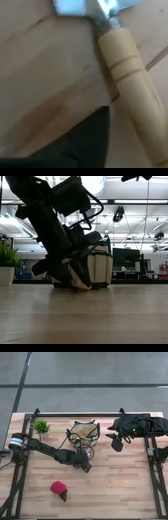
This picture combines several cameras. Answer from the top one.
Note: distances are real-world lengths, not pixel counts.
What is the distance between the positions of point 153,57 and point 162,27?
21 mm

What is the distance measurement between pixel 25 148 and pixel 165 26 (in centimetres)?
10.4

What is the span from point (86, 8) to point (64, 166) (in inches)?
3.43

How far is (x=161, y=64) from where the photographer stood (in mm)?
120

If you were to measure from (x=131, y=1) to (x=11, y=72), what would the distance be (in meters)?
0.08

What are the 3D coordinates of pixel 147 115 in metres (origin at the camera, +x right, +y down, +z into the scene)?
(0.030, 0.015, 0.096)

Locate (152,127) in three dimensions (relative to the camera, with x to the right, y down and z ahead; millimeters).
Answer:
(33, 21, 95)

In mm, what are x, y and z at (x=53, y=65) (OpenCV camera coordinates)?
(-15, -9, 114)

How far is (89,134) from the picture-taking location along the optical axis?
0.244 ft

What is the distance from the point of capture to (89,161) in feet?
0.23

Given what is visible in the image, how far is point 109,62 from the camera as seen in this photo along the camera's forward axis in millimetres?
105

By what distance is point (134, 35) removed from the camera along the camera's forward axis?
4.70 inches

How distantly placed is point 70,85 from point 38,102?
0.02m

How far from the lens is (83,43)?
116mm

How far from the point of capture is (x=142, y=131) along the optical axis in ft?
0.32

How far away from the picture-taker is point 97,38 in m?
0.12

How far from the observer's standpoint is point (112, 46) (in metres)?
0.10

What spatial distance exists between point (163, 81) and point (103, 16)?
0.05 meters
